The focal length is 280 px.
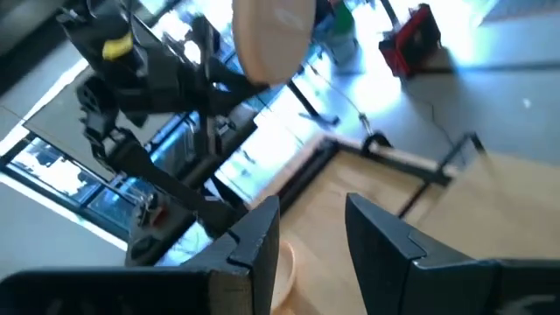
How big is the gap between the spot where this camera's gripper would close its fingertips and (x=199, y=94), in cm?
29.6

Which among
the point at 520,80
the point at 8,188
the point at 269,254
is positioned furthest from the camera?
the point at 8,188

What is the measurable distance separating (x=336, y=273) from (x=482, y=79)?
1.924 metres

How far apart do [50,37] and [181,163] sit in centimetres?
263.1

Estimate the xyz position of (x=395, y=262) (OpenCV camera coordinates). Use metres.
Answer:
(0.025, 0.024, 0.065)

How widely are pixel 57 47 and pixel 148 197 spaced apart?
2.379 metres

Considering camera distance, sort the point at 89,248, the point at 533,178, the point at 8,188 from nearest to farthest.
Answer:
1. the point at 533,178
2. the point at 8,188
3. the point at 89,248

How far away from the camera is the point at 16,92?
260.7 centimetres

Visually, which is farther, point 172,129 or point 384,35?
point 172,129

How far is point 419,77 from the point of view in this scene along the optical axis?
2316 mm

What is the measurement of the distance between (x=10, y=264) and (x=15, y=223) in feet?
1.257

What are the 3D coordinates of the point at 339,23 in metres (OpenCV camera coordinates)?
(0.660, -1.656, 3.466)

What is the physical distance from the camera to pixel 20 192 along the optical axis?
2734mm

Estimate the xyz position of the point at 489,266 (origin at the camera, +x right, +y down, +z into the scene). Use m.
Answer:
(0.029, 0.016, 0.040)

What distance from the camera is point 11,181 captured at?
8.901 ft

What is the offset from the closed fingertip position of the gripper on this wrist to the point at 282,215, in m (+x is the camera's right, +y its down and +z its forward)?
(-0.018, 0.138, 0.670)

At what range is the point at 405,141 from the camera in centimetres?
192.7

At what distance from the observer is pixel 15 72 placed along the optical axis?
2577mm

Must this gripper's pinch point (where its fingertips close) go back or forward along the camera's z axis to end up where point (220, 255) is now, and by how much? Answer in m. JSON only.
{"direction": "back", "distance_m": 0.048}

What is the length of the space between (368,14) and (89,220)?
4.100 metres

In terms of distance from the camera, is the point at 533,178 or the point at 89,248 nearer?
the point at 533,178

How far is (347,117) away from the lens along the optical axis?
8.555ft

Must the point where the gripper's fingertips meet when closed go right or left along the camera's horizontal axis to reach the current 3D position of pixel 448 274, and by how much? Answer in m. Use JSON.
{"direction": "right", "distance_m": 0.018}

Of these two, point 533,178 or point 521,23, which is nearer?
point 533,178

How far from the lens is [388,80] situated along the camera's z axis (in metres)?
2.578

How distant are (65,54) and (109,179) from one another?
51.11 inches

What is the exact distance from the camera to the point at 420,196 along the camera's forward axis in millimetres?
544
